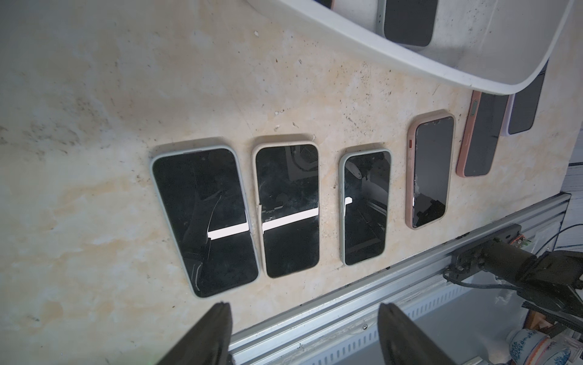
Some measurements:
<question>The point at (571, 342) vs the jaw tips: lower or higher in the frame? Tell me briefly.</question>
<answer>The point at (571, 342) is lower in the frame.</answer>
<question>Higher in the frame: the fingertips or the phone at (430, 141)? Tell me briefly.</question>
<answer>The phone at (430, 141) is higher in the frame.</answer>
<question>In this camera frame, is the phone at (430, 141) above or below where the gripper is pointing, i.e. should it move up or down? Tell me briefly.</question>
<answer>Up, in its own frame.</answer>
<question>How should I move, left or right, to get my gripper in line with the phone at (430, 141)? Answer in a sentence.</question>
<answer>For the phone at (430, 141), it's right.</answer>
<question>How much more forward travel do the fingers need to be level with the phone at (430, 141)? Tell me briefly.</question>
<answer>About 214 millimetres.</answer>
